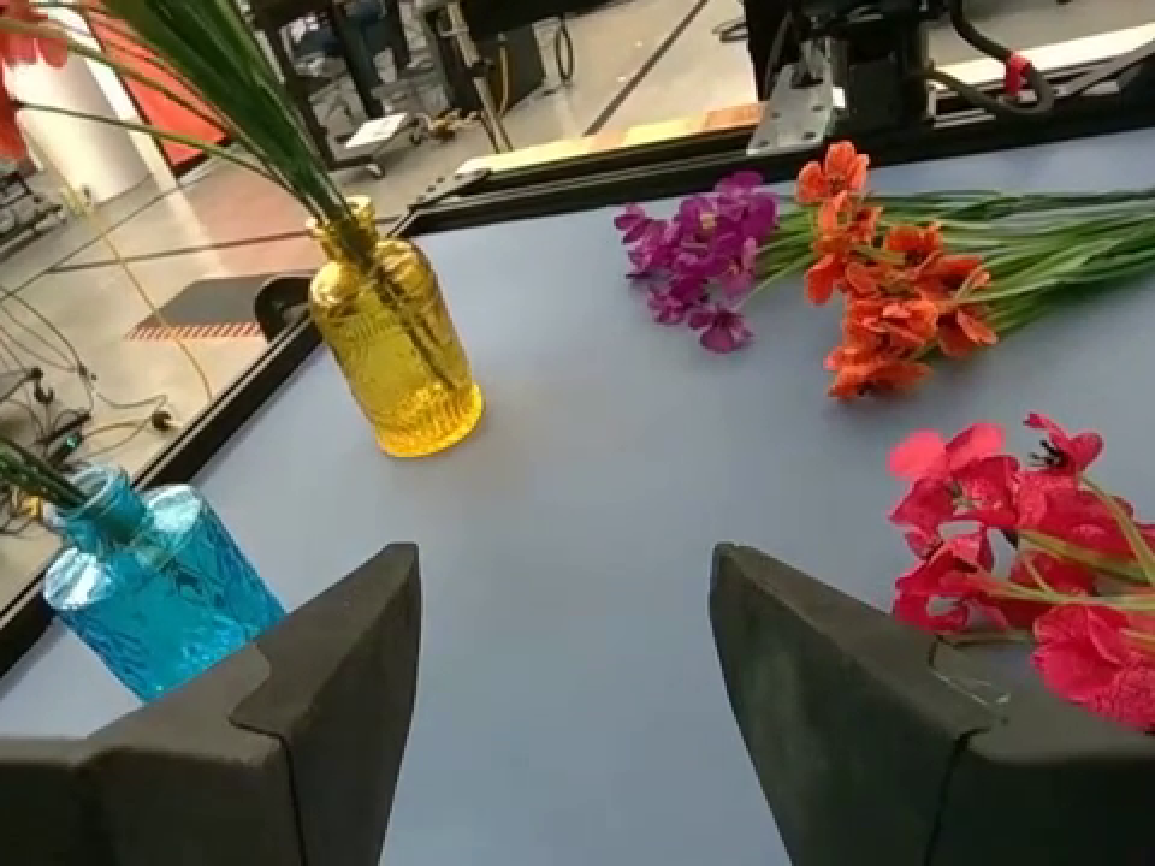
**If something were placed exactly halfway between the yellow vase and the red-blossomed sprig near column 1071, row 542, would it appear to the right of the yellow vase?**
yes

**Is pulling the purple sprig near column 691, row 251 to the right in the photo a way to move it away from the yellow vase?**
yes

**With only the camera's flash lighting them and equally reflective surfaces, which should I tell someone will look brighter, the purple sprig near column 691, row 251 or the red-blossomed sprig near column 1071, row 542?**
the red-blossomed sprig

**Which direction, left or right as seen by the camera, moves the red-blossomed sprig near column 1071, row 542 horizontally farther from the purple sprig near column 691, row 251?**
right

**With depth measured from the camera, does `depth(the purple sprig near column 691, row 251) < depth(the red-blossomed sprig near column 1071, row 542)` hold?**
no

